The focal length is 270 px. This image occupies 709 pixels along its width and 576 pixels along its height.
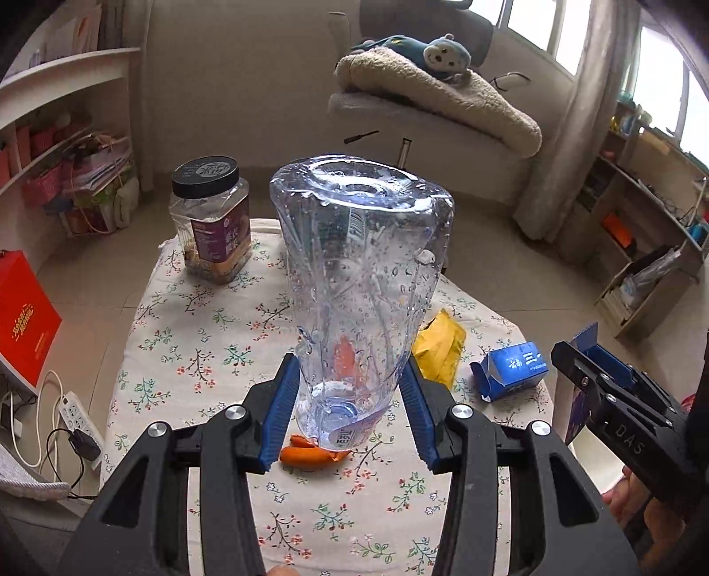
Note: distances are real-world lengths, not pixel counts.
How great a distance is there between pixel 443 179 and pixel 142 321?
4.652 feet

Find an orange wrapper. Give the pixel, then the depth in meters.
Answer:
[309,454], 0.227 meters

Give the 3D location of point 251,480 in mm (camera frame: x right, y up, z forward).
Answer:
(-98, -186, 213)

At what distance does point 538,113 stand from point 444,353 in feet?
5.07

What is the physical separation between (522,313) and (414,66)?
89.1 cm

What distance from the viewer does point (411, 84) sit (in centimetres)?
46.6

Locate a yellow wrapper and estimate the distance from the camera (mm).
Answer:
(438, 348), 345 mm

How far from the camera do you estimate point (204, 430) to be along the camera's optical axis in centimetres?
6.3

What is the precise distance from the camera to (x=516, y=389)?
1.043 feet

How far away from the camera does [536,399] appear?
0.33 meters

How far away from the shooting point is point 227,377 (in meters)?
0.29

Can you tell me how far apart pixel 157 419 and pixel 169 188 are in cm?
124.5

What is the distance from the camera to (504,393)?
0.31 meters

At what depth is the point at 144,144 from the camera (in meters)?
0.79

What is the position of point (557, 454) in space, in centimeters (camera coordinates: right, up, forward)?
(5.7, -4.5, 4.9)

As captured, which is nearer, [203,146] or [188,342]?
[188,342]

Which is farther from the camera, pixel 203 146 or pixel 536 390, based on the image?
pixel 203 146

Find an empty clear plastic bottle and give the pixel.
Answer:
[359,275]

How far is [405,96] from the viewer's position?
1.642ft

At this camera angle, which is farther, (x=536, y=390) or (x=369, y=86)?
(x=369, y=86)
